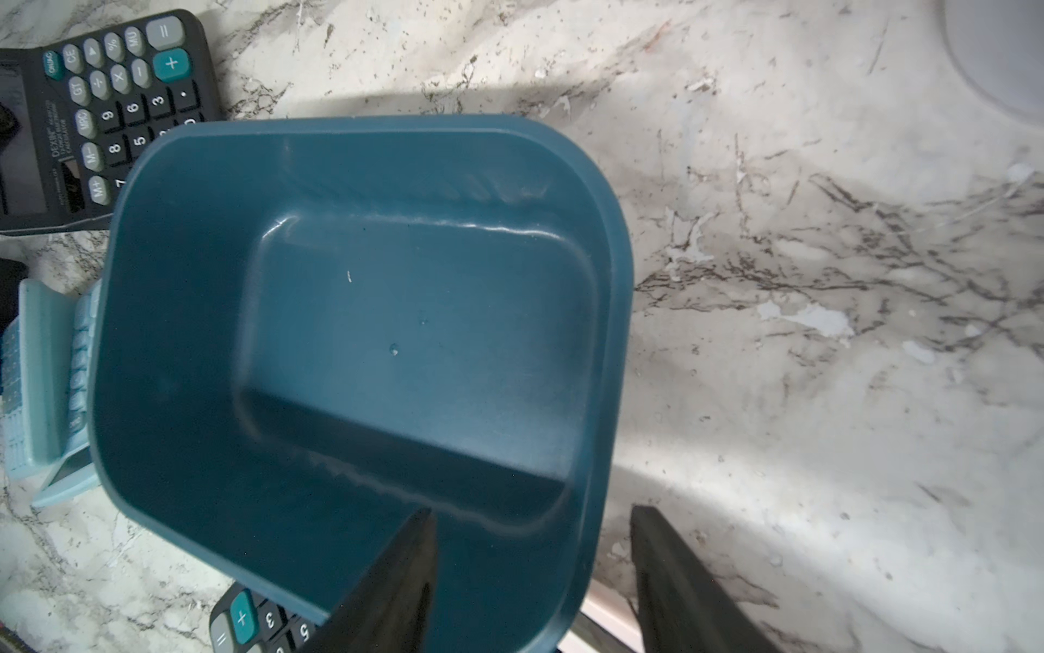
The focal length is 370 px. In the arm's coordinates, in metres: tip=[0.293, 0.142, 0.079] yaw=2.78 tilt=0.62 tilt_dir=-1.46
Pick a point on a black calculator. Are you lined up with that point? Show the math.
Black calculator: at (95, 93)
Where the gripper would land if it went straight down: (576, 460)
Error right in the image ~ -0.305 m
Error up in the image ~ 0.198 m
Image right, in the arm's axes = (cos(yaw), sin(yaw)) = (cos(2.78), sin(2.78)) = (-0.935, 0.354)
Image up, in the arm's axes = (-sin(yaw), cos(yaw)) = (-0.354, -0.935)
Move = error right * image right + error up * image up = -0.305 * (-0.935, 0.354) + 0.198 * (-0.354, -0.935) = (0.215, -0.293) m
Goal = tip + move = (0.293, 0.142) + (0.215, -0.293) = (0.508, -0.151) m
Distance to move = sqrt(0.215**2 + (-0.293)**2) = 0.363 m
Lined up (within 0.02 m)? 0.363 >= 0.02, so no
